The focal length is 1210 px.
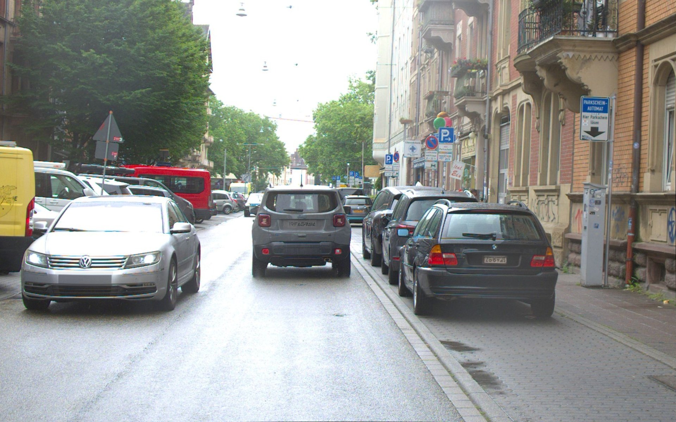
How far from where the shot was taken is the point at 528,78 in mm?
31297

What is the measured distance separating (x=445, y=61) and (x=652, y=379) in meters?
42.7

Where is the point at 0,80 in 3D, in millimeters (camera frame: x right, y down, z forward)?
(-14014, -5255, 50500)

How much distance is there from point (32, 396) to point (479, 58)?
2954 cm

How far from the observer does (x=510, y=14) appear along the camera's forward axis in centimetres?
3511

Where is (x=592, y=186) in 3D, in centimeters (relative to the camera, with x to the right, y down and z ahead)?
(497, -39, 2340)

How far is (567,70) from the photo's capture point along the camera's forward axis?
2274cm

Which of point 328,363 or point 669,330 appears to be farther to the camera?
point 669,330

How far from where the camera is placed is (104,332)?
1383 cm

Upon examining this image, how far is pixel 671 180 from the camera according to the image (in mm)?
19102

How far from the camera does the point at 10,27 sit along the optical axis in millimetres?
55461

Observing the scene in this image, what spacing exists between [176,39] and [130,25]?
11.9 feet

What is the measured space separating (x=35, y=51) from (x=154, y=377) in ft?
173

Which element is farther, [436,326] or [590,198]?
[590,198]

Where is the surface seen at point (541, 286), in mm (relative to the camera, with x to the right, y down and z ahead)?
(2425, 936, 14208)

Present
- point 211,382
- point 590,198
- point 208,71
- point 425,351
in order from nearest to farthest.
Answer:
point 211,382
point 425,351
point 590,198
point 208,71

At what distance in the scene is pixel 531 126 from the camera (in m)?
31.5

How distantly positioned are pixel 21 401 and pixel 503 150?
28033 mm

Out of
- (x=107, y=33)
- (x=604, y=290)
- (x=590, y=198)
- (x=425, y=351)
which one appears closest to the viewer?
(x=425, y=351)

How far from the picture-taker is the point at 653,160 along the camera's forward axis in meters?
19.6

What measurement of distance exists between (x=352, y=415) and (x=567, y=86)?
51.2 ft

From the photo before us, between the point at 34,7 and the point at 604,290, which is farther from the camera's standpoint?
the point at 34,7

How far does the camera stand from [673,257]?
722 inches
